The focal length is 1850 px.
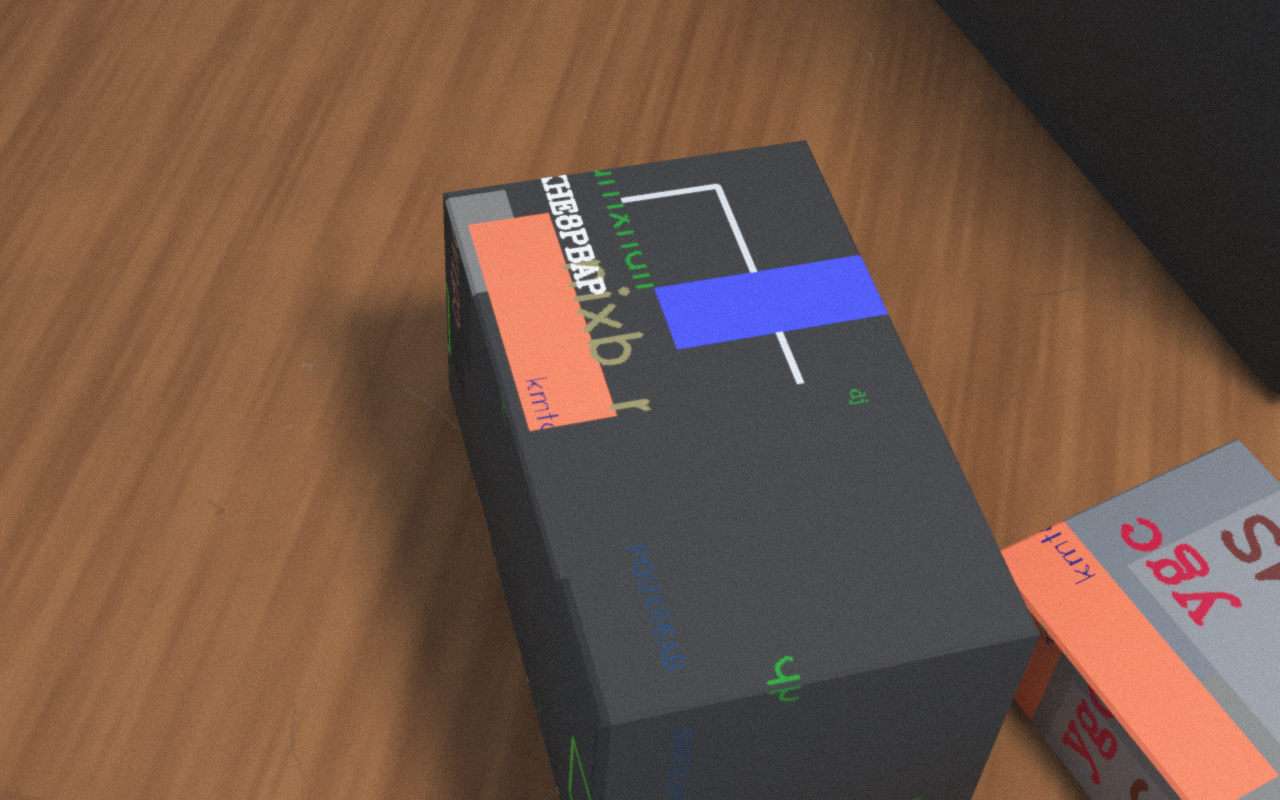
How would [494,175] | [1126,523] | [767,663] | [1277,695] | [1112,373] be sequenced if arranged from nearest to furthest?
[767,663] → [1277,695] → [1126,523] → [1112,373] → [494,175]

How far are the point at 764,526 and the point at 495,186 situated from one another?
99mm

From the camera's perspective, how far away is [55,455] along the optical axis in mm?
411

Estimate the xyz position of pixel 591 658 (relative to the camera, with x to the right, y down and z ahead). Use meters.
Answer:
(-0.008, 0.043, 0.312)

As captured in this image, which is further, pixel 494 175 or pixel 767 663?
pixel 494 175

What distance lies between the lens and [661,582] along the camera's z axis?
0.322 meters

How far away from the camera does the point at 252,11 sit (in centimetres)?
51.1

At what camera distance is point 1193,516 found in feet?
1.256

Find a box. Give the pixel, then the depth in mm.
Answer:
(721, 491), 336 mm

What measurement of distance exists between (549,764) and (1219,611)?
0.448 ft

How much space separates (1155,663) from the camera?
0.359 meters

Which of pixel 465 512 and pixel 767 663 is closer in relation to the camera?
pixel 767 663

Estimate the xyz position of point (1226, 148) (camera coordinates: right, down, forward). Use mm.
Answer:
(134, -57, 422)

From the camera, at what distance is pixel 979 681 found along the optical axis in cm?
32.9

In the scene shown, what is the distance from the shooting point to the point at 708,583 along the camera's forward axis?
12.71 inches

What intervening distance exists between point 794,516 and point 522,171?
17.5 cm

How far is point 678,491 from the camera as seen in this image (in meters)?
0.335

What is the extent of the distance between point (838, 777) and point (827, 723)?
0.075 feet
